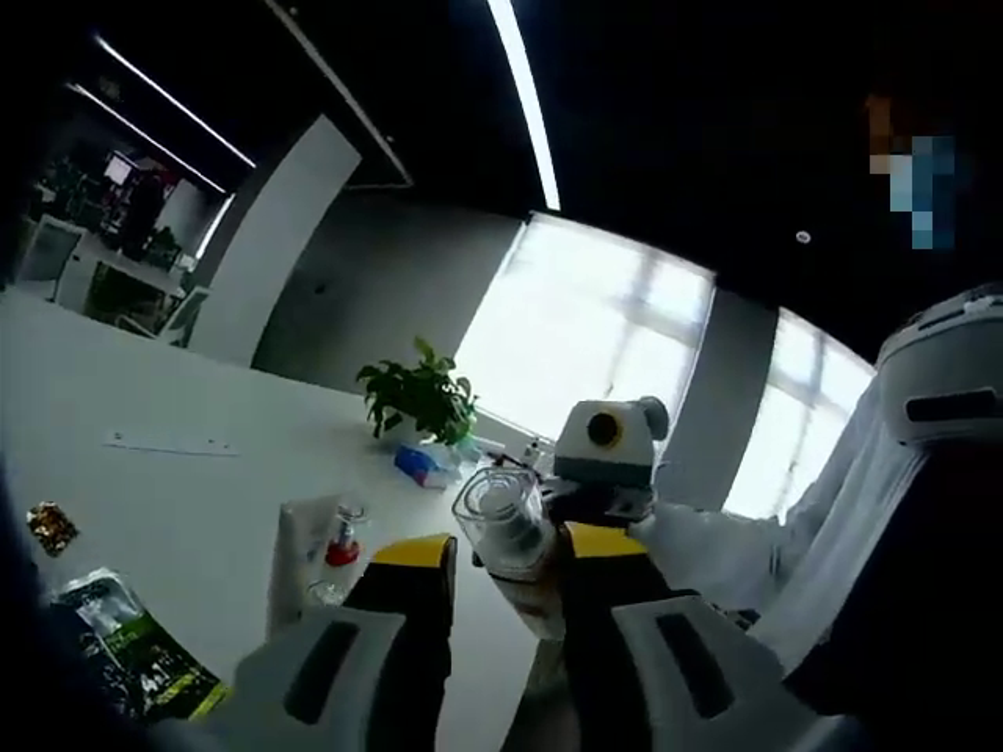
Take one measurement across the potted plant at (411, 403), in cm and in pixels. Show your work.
Real span ≈ 29.2 cm
Opposite edges: (375, 424), (454, 379)
Span in the image = √((454 − 375)² + (424 − 379)²) = 91 px
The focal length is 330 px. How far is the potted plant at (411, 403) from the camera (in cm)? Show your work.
Distance = focal length × real span / span in the image = 330 × 29.2 / 91 = 105.9 cm
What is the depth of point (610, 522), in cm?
16.6
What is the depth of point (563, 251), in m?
2.73
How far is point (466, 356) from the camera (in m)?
2.72
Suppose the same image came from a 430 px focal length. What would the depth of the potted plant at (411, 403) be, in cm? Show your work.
Distance = focal length × real span / span in the image = 430 × 29.2 / 91 = 138.0 cm
